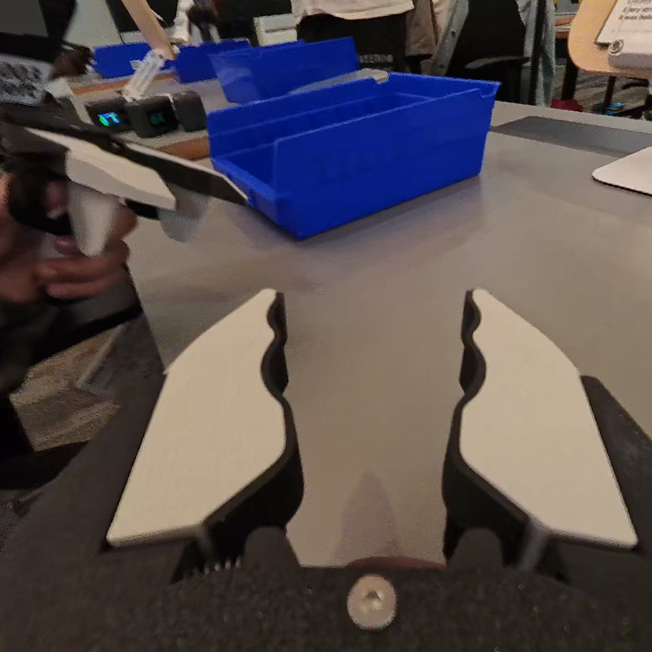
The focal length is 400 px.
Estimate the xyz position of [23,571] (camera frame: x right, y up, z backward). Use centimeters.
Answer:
(-4.1, -3.4, -6.2)

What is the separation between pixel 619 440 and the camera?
0.069 meters

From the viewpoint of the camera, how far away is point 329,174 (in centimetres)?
39.5

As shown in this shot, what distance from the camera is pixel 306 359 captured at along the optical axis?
0.927 feet

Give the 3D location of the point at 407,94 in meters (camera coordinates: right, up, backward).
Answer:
(0.120, 0.331, -0.563)

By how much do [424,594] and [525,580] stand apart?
1.3 centimetres

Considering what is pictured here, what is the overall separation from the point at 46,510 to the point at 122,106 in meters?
0.982

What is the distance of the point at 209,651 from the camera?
4.8 centimetres

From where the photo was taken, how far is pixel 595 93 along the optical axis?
3.326 m

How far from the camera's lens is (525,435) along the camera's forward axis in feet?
0.236

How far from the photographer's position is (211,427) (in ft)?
0.264

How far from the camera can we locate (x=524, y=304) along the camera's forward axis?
11.27 inches

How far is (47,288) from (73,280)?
1.8 centimetres

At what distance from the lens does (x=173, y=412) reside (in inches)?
3.34

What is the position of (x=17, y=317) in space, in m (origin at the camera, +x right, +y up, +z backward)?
(-0.222, 0.007, -0.330)
